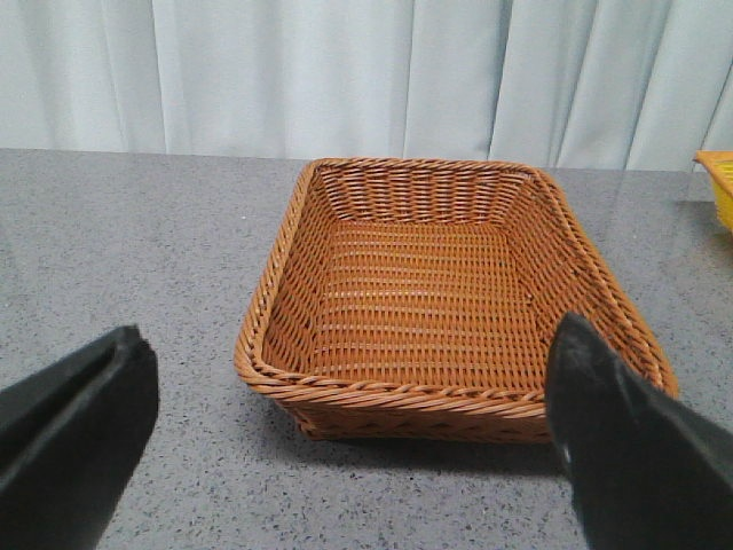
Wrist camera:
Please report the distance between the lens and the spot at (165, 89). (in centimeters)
70.5
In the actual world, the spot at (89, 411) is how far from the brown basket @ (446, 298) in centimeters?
39.8
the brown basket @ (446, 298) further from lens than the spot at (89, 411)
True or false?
true
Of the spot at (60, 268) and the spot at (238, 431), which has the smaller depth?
spot at (238, 431)
